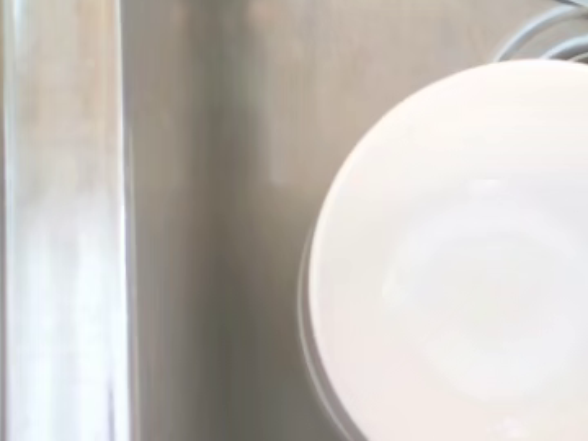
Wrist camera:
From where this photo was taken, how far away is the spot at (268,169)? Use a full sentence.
The distance from the camera to the spot at (268,169) is 43 cm.
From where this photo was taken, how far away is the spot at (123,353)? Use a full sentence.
The distance from the camera to the spot at (123,353) is 22 cm.
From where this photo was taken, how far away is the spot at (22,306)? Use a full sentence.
The distance from the camera to the spot at (22,306) is 22 cm.
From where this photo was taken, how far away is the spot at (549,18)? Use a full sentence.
The distance from the camera to the spot at (549,18) is 44 cm.
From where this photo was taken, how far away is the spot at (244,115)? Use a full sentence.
The distance from the camera to the spot at (244,115) is 44 cm.
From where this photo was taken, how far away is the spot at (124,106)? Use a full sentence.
The distance from the camera to the spot at (124,106) is 23 cm.
